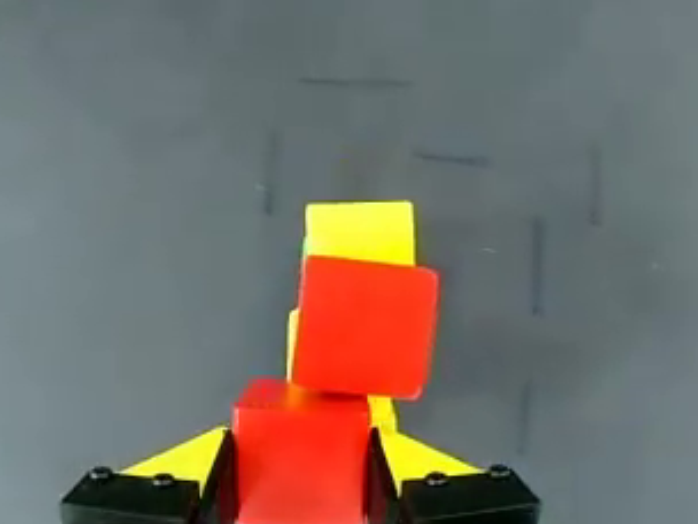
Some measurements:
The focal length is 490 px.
1. Estimate the red cube at column 366, row 313's real width, not how big it looks in the image. Report lengths in cm. Leave out the unit.
2.9
2. distance from camera to the red cube at column 366, row 313? Report lengths in cm. Leave out the unit.
10.3
